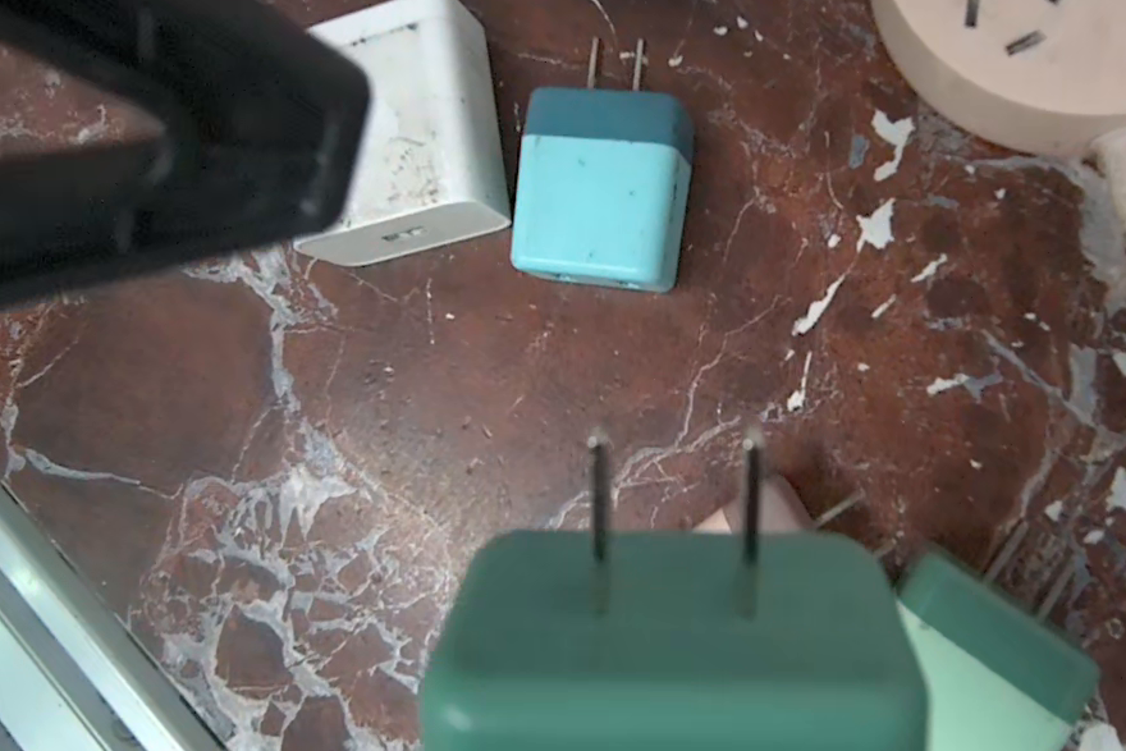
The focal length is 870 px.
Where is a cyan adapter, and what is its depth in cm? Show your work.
Location: (602, 191)
Edge pixels: (591, 283), (615, 90)
Span in the image = √((615 − 591)² + (283 − 90)²) = 194 px
True span ≈ 4.6 cm
Depth = focal length × true span / span in the image = 870 × 4.6 / 194 = 20.6 cm
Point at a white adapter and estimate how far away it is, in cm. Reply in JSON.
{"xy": [415, 124], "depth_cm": 22.4}
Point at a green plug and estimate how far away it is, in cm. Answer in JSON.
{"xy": [672, 722], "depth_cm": 6.6}
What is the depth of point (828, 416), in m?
0.222
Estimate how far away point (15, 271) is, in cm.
6.8
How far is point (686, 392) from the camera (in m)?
0.231
